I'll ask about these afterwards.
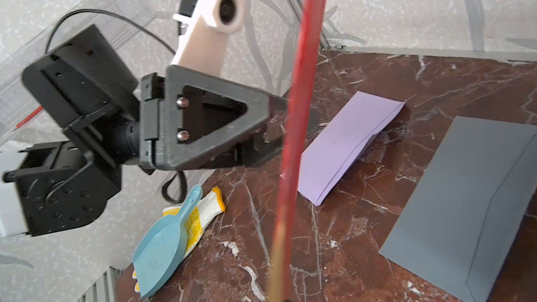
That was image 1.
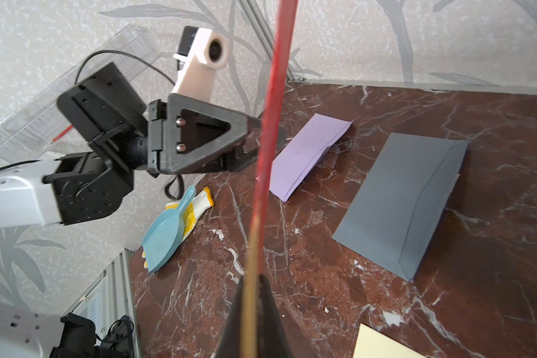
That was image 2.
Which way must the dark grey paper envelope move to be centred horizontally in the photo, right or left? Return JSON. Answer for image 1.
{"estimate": "left"}
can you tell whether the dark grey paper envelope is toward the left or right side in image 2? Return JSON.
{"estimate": "right"}
